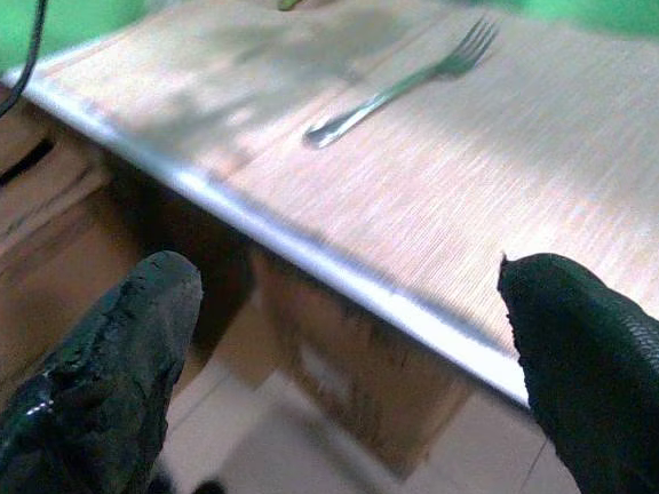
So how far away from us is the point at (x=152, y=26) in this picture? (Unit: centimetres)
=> around 43.1cm
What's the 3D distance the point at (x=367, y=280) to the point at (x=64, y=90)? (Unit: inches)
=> around 12.0in
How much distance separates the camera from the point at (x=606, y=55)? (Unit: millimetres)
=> around 359mm
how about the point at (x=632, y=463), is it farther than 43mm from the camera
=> yes
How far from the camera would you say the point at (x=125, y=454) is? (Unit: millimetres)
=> around 65mm
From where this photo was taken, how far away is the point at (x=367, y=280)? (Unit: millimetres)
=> around 235mm
